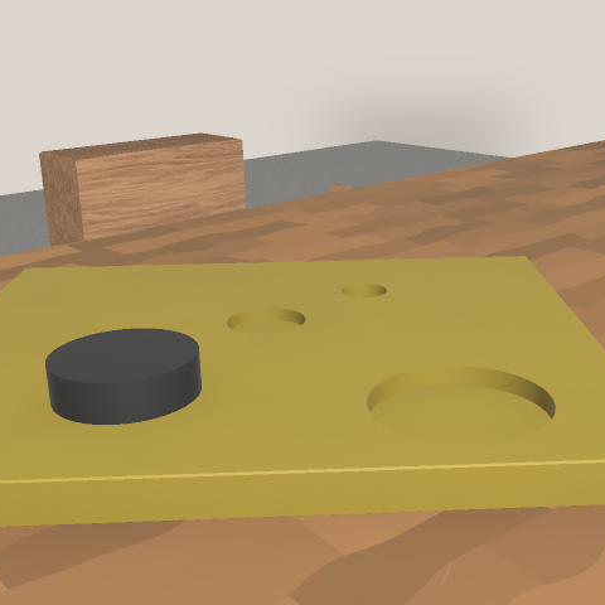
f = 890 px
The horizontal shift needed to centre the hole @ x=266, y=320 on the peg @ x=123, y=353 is 67 mm.
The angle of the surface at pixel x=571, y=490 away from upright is 0 degrees.
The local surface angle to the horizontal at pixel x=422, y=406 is 0 degrees.
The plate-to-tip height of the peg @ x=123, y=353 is 12 mm.
